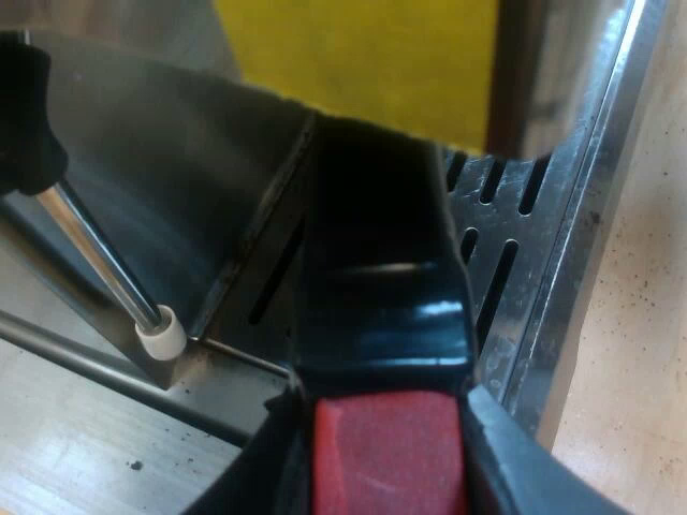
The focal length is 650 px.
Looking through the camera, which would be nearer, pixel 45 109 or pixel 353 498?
pixel 353 498

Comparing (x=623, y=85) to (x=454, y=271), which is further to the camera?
(x=623, y=85)

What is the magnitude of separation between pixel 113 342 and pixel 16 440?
6.4 centimetres

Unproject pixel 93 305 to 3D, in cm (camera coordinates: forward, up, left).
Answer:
(19.2, -0.9, 7.6)

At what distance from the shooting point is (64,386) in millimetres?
243

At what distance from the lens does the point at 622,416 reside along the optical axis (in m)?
0.27

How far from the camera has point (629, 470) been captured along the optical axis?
10.05 inches

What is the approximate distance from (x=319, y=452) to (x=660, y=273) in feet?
0.81

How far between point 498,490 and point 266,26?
58mm

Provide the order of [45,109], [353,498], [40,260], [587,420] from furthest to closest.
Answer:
[587,420]
[40,260]
[45,109]
[353,498]

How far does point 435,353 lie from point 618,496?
0.638ft

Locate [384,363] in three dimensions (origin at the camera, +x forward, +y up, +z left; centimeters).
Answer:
(9.5, -1.3, -0.5)

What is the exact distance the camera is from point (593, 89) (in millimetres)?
281

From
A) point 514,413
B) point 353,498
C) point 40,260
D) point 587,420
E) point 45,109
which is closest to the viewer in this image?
point 353,498

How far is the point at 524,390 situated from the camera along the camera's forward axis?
22.2 centimetres

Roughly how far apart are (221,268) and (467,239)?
9.6 centimetres

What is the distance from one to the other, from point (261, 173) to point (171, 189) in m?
0.06

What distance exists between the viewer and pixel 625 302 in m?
0.29

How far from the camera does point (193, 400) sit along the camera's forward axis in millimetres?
235

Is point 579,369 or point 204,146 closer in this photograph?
point 204,146

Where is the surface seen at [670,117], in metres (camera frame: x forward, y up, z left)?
(0.331, 0.079, -0.160)

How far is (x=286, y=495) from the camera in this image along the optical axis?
8.4cm

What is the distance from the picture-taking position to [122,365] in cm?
24.3
